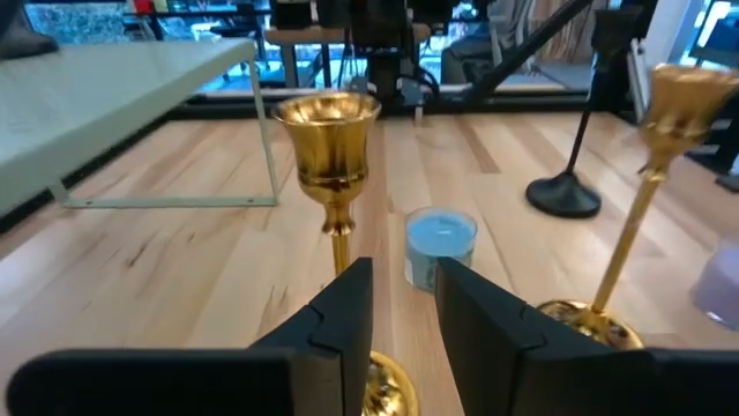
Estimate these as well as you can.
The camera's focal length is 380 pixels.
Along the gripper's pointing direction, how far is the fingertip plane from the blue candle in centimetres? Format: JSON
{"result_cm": 15.2}
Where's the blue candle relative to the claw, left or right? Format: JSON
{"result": "right"}
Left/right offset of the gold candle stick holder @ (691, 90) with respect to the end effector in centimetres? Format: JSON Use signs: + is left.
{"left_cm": -11.0}
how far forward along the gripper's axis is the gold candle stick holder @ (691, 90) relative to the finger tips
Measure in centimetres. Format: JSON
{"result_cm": 5.1}
